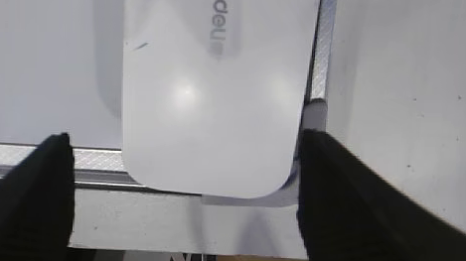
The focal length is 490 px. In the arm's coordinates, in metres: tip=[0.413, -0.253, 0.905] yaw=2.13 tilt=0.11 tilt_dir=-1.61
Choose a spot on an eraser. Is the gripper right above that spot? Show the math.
Eraser: pixel (226, 31)
Spot straight below the gripper: (192, 89)
Error right in the picture ≈ 0.011 m
Error up in the picture ≈ 0.021 m
Picture right, in the arm's axes = (cos(yaw), sin(yaw)) = (cos(2.13), sin(2.13)) = (-0.531, 0.848)
Picture up, in the arm's axes = (-sin(yaw), cos(yaw)) = (-0.848, -0.531)
Move = error right · picture right + error up · picture up = 0.011 · (-0.531, 0.848) + 0.021 · (-0.848, -0.531) = (-0.024, -0.002) m
Target = tip + move = (0.413, -0.253) + (-0.024, -0.002) = (0.389, -0.255) m
Length of the move = √((-0.024)² + (-0.002)²) = 0.024 m
Lined up (within 0.02 m)? 0.024 ≥ 0.02, so no
